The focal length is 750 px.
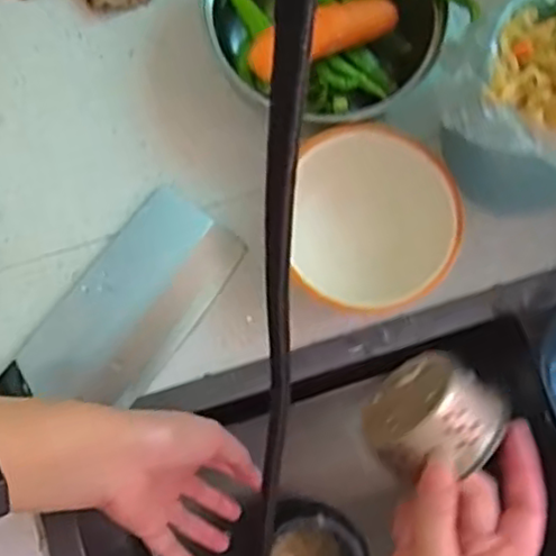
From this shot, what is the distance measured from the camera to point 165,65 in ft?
1.92

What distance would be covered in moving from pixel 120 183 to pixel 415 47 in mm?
253

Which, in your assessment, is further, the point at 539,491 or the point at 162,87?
the point at 162,87

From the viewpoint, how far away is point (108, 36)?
1.938ft

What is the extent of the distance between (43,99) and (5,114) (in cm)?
3.2

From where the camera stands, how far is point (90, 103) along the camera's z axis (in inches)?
22.97

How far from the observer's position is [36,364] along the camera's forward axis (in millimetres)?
534

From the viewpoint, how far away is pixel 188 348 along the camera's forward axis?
0.56 meters

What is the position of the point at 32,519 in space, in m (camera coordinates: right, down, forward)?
(-0.173, 0.169, 0.519)

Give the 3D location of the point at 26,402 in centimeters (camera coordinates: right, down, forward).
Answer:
(-13.9, 6.9, 40.9)

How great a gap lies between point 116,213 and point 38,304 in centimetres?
9.1

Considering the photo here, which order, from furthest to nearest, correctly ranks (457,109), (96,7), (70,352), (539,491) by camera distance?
(96,7) → (70,352) → (457,109) → (539,491)

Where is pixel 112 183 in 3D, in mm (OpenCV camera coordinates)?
(-128, -73, 573)

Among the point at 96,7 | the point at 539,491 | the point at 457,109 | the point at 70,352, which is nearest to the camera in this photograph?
the point at 539,491

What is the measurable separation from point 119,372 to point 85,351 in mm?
29

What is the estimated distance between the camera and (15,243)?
559 millimetres

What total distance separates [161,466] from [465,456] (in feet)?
0.59

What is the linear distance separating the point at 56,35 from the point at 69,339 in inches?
9.65

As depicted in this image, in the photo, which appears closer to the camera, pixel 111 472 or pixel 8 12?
pixel 111 472

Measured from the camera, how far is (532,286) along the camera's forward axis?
23.04 inches

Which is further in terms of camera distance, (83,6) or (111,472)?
(83,6)

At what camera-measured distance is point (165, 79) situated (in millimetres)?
584

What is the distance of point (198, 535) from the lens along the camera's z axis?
52.5 cm
